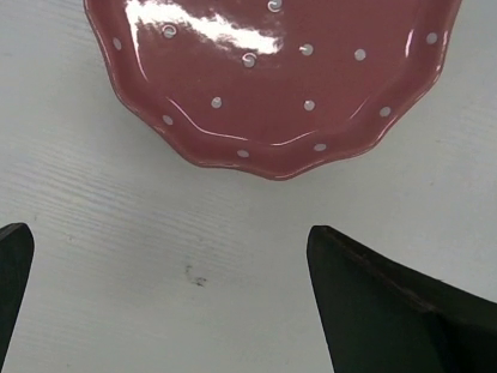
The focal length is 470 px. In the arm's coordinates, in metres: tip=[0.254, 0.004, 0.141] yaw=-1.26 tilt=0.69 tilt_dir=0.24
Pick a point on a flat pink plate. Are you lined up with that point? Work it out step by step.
Flat pink plate: pixel (276, 17)
Going straight down, the gripper lands at: (165, 166)
Gap right in the picture ~ 0.060 m
Gap up in the picture ~ 0.084 m
Picture right, in the arm's axes = (cos(yaw), sin(yaw)) = (cos(-1.26), sin(-1.26)) = (0.306, -0.952)
Picture up, in the arm's axes = (-sin(yaw), cos(yaw)) = (0.952, 0.306)
Move = gap right * picture right + gap up * picture up = 0.060 * (0.306, -0.952) + 0.084 * (0.952, 0.306) = (0.098, -0.031) m
Target = tip + move = (0.254, 0.004) + (0.098, -0.031) = (0.352, -0.027) m
Distance to move = sqrt(0.098**2 + (-0.031)**2) = 0.103 m
Lined up (within 0.02 m)? 0.103 >= 0.02, so no
